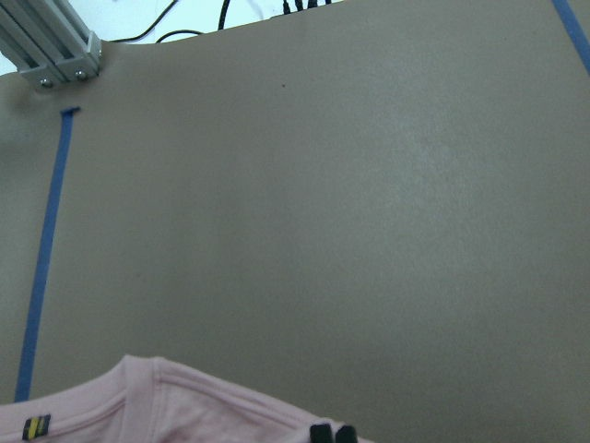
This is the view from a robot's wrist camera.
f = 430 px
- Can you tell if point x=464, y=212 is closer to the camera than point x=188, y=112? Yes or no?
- yes
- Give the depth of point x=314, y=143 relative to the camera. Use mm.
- In this image, the depth of point x=314, y=143 is roughly 306 mm.
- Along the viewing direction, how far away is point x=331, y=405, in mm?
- Point x=331, y=405 sits 231 mm from the camera.
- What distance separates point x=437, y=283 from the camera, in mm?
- From the lens, point x=437, y=283 is about 249 mm away.
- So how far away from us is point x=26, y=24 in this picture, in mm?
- The z-distance from the camera to point x=26, y=24 is 320 mm.
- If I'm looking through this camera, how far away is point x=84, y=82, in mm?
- In this image, the depth of point x=84, y=82 is roughly 374 mm.
